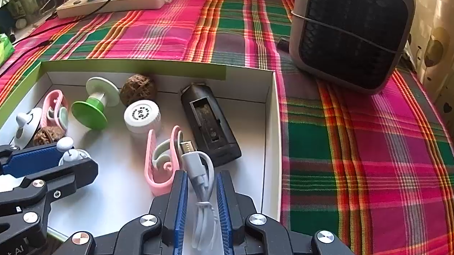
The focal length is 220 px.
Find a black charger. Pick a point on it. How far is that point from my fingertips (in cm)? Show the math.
Where the fingertips would meet: at (201, 182), depth ≈ 12.9 cm
Black charger: at (210, 125), depth ≈ 14.5 cm
Ahead = object depth - fingertip depth = 14.5 - 12.9 = 1.6 cm
Right of the fingertips ≈ 0.6 cm
Down from the fingertips ≈ -3.4 cm
Total distance = sqrt(ahead^2 + right^2 + down^2) = sqrt(1.6^2 + 0.6^2 + (-3.4)^2) = 3.8 cm
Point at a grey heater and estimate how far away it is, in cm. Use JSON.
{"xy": [351, 20], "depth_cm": 14.3}
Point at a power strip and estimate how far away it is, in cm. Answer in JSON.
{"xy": [114, 0], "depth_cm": 34.1}
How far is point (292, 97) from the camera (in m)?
0.191
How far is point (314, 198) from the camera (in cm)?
13.0
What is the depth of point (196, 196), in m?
0.132
